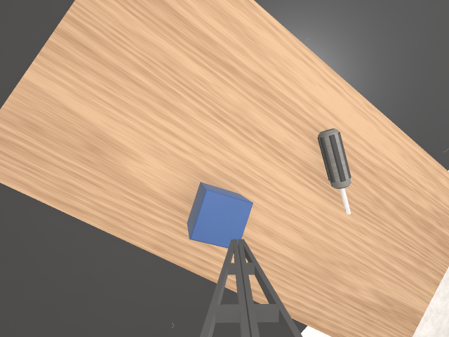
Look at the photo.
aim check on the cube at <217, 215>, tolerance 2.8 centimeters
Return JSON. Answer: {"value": true}
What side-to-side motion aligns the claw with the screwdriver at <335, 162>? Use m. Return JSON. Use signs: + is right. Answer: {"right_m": 0.122}
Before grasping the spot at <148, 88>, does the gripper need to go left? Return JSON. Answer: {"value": true}
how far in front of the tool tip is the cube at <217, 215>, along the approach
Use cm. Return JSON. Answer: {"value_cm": 4.3}
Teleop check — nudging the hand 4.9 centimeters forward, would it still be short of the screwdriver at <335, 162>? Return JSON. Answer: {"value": true}
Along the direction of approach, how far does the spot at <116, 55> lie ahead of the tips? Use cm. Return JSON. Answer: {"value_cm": 8.8}
